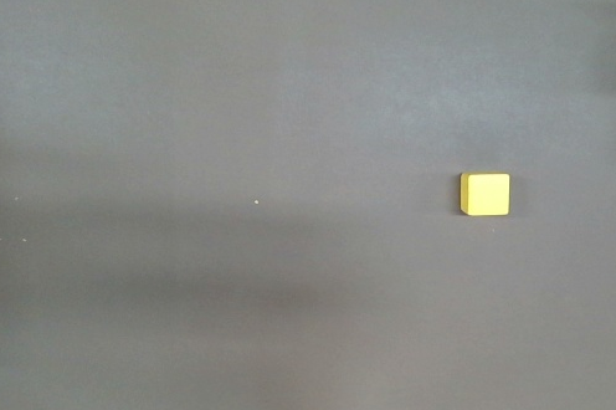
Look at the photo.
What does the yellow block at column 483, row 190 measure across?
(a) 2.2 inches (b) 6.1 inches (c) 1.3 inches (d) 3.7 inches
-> a
